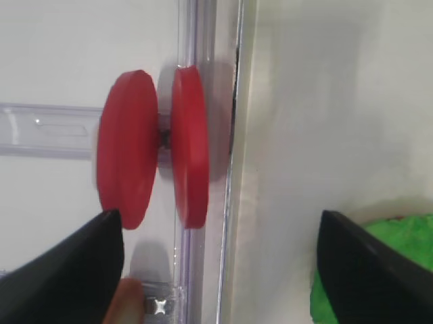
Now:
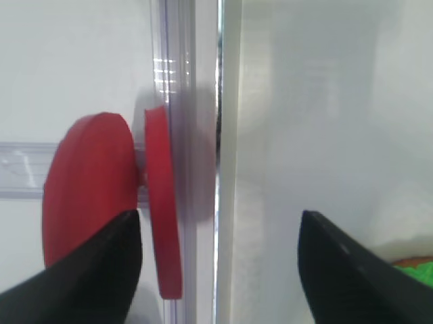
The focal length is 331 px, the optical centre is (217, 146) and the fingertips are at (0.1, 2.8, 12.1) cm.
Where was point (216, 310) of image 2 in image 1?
[222, 265]
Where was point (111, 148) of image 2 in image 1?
[143, 107]
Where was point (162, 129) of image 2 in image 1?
[196, 87]
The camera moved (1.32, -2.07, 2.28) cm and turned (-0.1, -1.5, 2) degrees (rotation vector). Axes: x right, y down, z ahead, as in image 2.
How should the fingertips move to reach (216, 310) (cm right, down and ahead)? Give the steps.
Match in image 1: (222, 265)
Lens distortion: small
Without the rotation = (222, 265) rotated by (0.1, 1.5, -2) degrees = (235, 264)
Parallax in y = 264 − 310 = -46 px
Pixels from centre = 264 − 146 = 118 px
Depth = (focal length × move down − pixels from centre × move ahead) / parallax = (331 × (-2.07) − 118 × 2.28) / (-46) = (-685.17 − 269.04) / (-46) = -954.21 / (-46) = 20.7 cm
Right of the camera = (x − centre x) × depth / focal length = (216 − 217) × 20.7 / 331 = -0.1 cm
Down from the camera = (y − centre y) × depth / focal length = (310 − 146) × 20.7 / 331 = 10.3 cm
Offset = (right, down, depth) − fingertips = (-0.1, 10.3, 20.7) − (0.1, 2.8, 12.1) = (-0.2, 7.5, 8.6) cm
Is that point where the fingertips would close? no
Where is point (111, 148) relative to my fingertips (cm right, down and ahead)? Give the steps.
Match in image 1: (143, 107)
Lens distortion: small
Without the rotation = (143, 107) rotated by (0.1, 1.5, -2) degrees = (151, 109)
Parallax in x = 151 − 111 = 40 px
Pixels from centre = 151 − 217 = -66 px
Depth = (focal length × move right − pixels from centre × move ahead) / parallax = (331 × 1.32 − (-66) × 2.28) / 40 = (436.92 − (-150.48)) / 40 = 587.4 / 40 = 14.7 cm
Right of the camera = (x − centre x) × depth / focal length = (111 − 217) × 14.7 / 331 = -4.7 cm
Down from the camera = (y − centre y) × depth / focal length = (148 − 146) × 14.7 / 331 = 0.1 cm
Offset = (right, down, depth) − fingertips = (-4.7, 0.1, 14.7) − (0.1, 2.8, 12.1) = (-4.8, -2.7, 2.6) cm
Is that point where the fingertips would close? no
